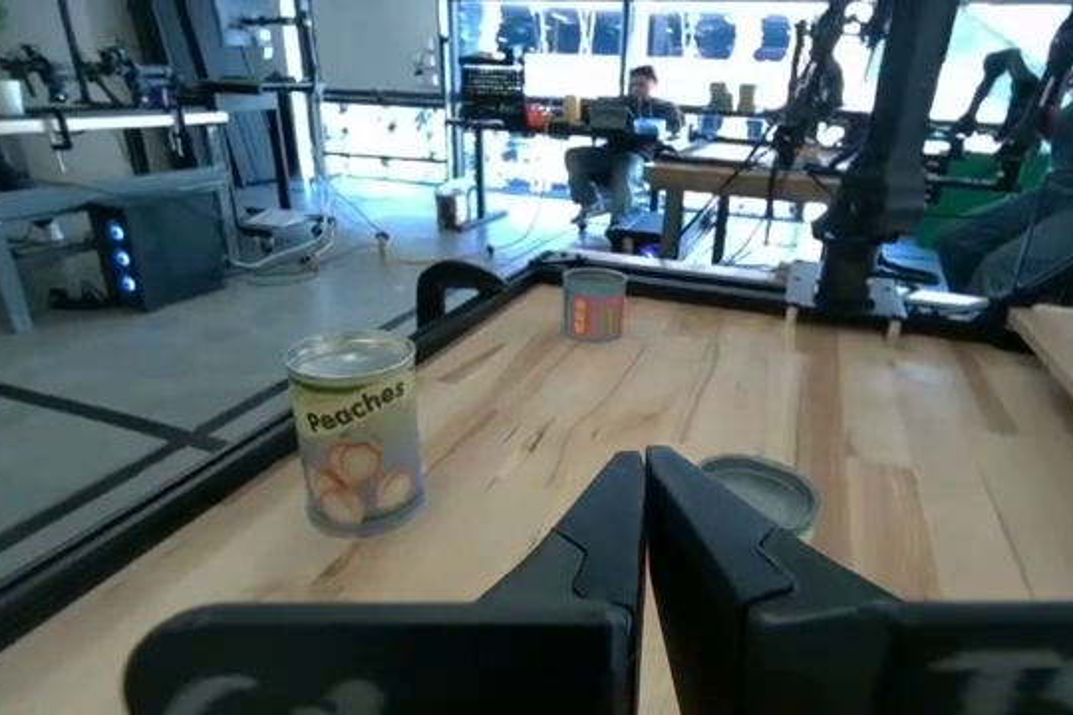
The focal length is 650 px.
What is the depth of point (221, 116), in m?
3.402
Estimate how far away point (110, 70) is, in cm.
317.2
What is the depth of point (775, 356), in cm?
63.0
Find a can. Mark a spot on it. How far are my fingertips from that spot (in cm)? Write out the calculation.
Where the fingertips would meet: pixel (640, 476), depth ≈ 11.0 cm
Can: pixel (350, 368), depth ≈ 33.9 cm
Forward = object depth − fingertip depth = 33.9 − 11.0 = 22.9 cm
Right of the fingertips ≈ -13.1 cm
Down from the fingertips ≈ -1.7 cm
Straight-line distance = √(forward² + right² + down²) = √(22.9² + (-13.1)² + (-1.7)²) = 26.4 cm
